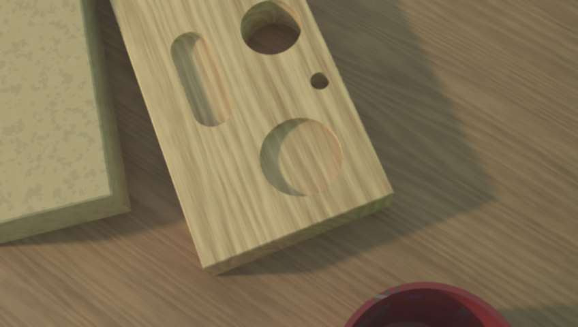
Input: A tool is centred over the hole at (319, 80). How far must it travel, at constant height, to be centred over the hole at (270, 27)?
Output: ~1.4in
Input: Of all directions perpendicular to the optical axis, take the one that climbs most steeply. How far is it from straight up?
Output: ~72°
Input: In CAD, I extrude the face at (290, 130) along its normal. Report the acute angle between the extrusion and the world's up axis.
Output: ~0°
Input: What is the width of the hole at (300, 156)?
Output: ~1.4in
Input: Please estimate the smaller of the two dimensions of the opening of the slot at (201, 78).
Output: ~0.7in
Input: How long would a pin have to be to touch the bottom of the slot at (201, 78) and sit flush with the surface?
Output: ~0.2in
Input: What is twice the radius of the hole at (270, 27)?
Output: ~1.1in
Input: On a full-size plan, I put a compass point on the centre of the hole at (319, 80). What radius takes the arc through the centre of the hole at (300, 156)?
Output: ~1.5in
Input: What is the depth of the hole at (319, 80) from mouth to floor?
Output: ~0.4in
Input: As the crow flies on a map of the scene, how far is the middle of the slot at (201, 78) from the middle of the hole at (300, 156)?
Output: ~2.4in
